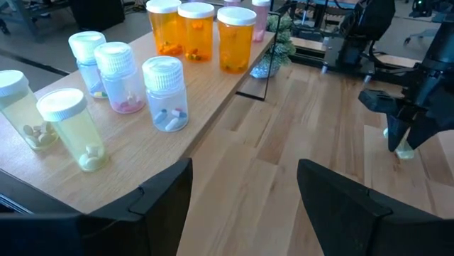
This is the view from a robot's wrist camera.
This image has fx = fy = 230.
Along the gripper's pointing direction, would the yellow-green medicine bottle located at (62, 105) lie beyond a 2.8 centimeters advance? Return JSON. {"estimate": true}
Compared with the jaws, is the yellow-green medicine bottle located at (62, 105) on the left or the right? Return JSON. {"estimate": "left"}
